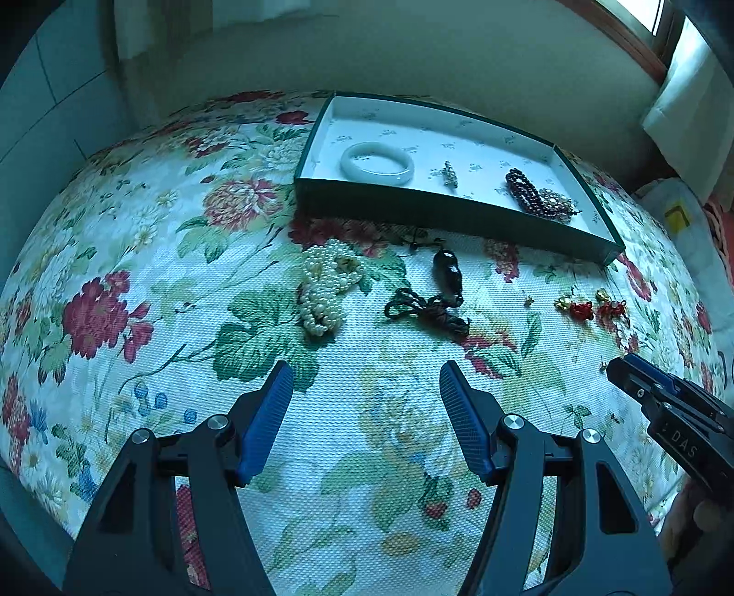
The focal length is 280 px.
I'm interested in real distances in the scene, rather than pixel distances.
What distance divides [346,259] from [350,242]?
0.02 metres

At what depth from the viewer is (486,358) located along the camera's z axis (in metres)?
0.16

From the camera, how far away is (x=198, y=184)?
221 mm

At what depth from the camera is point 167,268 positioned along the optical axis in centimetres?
17.0

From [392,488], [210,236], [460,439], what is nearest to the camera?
[460,439]

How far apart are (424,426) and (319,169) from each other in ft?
0.74

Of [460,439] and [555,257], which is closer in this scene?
[460,439]

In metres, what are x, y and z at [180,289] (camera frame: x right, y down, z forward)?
(-0.127, -0.005, 0.163)

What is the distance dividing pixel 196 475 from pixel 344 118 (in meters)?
0.38

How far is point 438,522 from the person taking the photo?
4.30 inches

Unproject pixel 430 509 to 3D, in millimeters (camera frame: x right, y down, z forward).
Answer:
(33, 111, 114)

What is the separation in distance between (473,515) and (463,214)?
0.660 ft

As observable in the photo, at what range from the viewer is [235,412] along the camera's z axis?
0.265ft

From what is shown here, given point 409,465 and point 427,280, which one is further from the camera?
point 427,280

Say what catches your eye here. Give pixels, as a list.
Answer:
- pearl necklace [324, 287]

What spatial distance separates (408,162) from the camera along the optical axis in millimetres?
250

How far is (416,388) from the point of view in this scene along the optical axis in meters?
0.15

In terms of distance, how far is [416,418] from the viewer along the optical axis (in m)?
0.14
